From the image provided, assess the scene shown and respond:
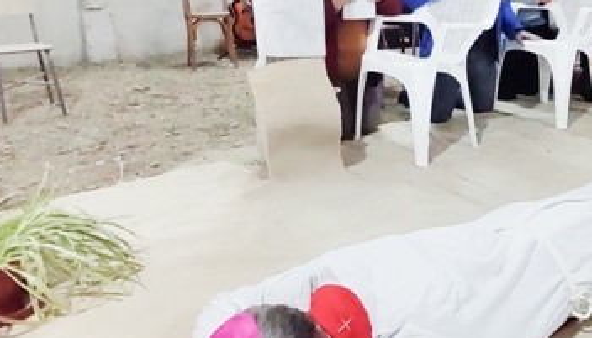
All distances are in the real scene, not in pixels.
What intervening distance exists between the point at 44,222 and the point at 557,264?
4.63 ft

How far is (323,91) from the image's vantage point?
108 inches

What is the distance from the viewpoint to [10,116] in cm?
426

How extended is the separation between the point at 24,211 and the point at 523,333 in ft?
4.72

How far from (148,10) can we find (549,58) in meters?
4.13

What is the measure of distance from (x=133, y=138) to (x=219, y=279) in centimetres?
183

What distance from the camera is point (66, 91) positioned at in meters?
5.00

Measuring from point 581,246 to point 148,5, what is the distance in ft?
18.2

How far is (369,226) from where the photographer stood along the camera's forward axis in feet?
7.19

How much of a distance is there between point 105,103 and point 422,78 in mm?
2470

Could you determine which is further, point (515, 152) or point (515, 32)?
point (515, 32)

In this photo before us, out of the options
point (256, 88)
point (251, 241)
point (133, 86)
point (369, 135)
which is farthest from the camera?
point (133, 86)

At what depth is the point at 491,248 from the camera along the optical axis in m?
1.37

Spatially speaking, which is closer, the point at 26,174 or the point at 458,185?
the point at 458,185

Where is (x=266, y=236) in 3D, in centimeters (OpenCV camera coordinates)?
(-8, 22, 218)

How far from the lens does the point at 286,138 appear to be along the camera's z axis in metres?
2.70

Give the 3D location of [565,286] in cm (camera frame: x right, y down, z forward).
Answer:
(59, 26, 139)

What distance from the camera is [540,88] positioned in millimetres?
3884

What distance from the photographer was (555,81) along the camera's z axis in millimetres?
3163

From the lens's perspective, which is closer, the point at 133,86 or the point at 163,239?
the point at 163,239

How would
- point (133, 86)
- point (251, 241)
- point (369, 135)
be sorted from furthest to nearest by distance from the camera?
1. point (133, 86)
2. point (369, 135)
3. point (251, 241)

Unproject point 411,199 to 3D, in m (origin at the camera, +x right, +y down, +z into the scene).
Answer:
(0.42, 0.11, 2.40)

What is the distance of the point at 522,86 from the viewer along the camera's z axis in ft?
13.0
